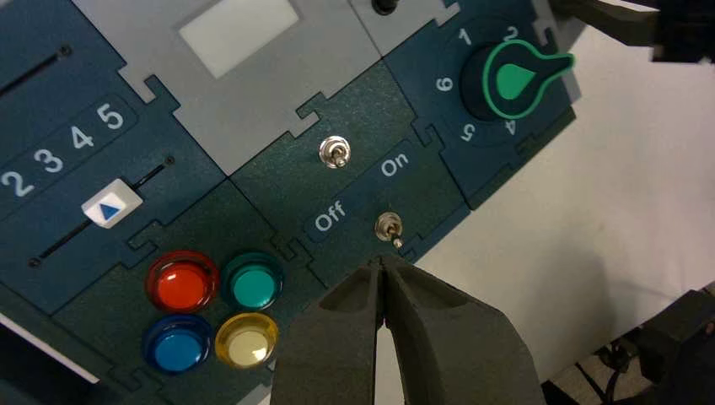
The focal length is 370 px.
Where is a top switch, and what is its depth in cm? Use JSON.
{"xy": [334, 152], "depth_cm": 19.2}
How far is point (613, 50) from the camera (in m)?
0.353
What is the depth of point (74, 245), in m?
0.160
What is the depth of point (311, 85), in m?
0.181
